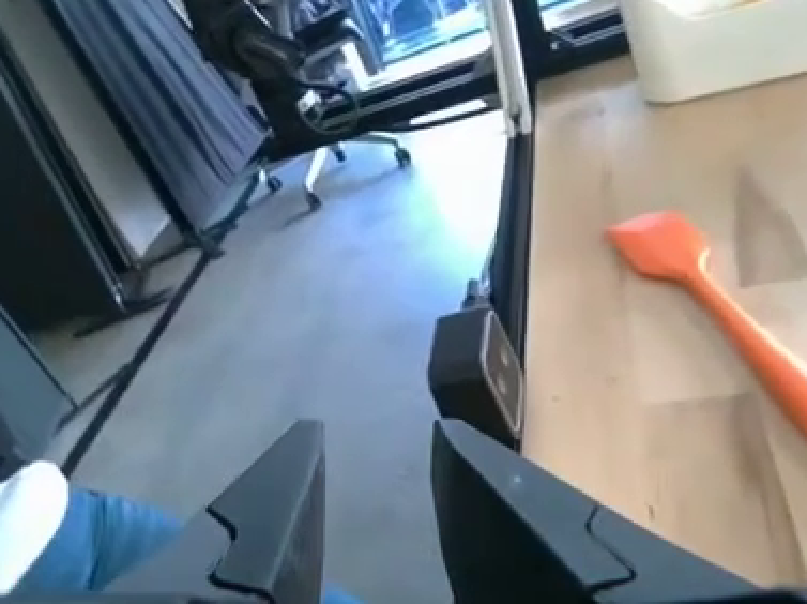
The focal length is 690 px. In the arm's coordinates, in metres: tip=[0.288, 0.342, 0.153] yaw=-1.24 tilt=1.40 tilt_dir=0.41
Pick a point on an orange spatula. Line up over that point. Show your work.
Orange spatula: pixel (662, 243)
Going straight down, the gripper lands: below the picture
Gap right in the picture ≈ 0.120 m
Gap up in the picture ≈ 0.253 m
Picture right, in the arm's axes = (cos(yaw), sin(yaw)) = (cos(-1.24), sin(-1.24)) = (0.325, -0.946)
Picture up, in the arm's axes = (-sin(yaw), cos(yaw)) = (0.946, 0.325)
Move = gap right * picture right + gap up * picture up = 0.120 * (0.325, -0.946) + 0.253 * (0.946, 0.325) = (0.278, -0.031) m
Goal = tip + move = (0.288, 0.342) + (0.278, -0.031) = (0.566, 0.311) m
Distance to move = sqrt(0.278^2 + (-0.031)^2) = 0.280 m
Lined up before the move (within 0.02 m)? 0.280 >= 0.02, so no
